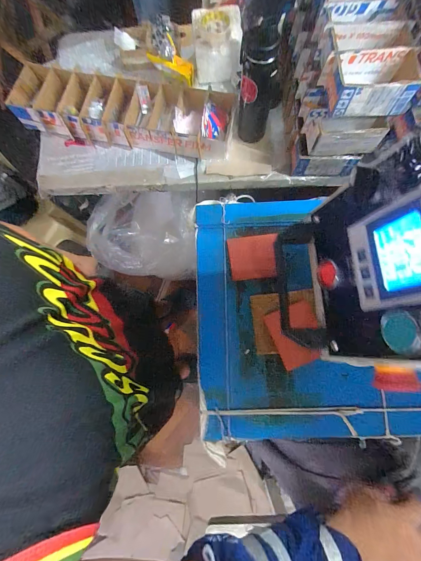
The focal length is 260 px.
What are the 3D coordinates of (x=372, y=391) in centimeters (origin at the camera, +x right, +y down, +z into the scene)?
(25.3, 17.3, 41.2)

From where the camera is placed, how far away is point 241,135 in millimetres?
815

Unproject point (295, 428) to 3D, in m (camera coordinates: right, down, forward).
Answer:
(0.131, 0.226, 0.408)

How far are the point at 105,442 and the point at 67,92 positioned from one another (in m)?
0.944

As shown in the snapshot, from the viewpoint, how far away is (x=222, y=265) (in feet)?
1.539

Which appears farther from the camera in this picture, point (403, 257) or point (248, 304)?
point (248, 304)

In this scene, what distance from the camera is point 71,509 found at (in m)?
0.176

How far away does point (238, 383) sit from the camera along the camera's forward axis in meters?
0.427

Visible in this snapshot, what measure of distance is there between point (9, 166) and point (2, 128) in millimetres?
675

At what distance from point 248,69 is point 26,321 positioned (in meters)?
0.685

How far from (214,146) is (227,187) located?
0.387 ft

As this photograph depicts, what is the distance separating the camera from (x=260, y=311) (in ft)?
1.440

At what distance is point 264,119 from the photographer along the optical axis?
2.487 feet

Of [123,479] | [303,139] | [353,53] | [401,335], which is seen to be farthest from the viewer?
[123,479]

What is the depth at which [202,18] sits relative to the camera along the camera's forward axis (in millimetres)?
724

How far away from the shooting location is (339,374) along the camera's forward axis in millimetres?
419

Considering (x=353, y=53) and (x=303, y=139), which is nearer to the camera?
(x=353, y=53)

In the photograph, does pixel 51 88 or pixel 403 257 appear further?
pixel 51 88

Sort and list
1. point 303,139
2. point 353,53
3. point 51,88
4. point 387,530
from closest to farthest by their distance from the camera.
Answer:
point 387,530 < point 353,53 < point 303,139 < point 51,88

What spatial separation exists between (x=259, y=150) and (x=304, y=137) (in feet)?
0.454

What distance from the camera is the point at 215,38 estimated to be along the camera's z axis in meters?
0.708

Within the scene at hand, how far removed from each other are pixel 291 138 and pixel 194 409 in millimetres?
1213

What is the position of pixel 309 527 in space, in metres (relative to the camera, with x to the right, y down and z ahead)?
(0.124, 0.306, 0.335)
